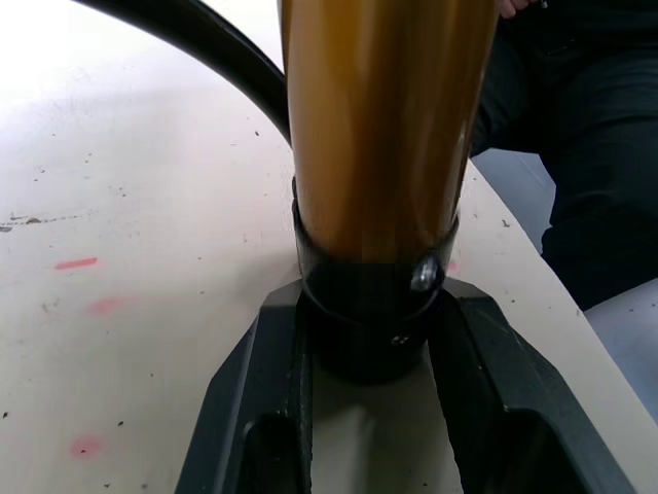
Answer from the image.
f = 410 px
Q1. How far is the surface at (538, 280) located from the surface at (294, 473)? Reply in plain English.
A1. The straight-line distance between the surface at (538, 280) and the surface at (294, 473) is 3.3 inches.

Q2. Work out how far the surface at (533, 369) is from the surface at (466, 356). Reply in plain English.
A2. The surface at (533, 369) and the surface at (466, 356) sit about 0.4 inches from each other.

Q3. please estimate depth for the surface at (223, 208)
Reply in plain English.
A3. The range from the camera to the surface at (223, 208) is 4.8 inches.

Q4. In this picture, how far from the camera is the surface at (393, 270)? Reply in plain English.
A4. The camera sees the surface at (393, 270) at a depth of 2.6 inches.

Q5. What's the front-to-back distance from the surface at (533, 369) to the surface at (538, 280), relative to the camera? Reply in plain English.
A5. The range offset of the surface at (538, 280) beyond the surface at (533, 369) is 1.9 inches.

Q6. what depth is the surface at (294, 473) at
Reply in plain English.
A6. From where the picture was taken, the surface at (294, 473) is about 2.5 inches away.

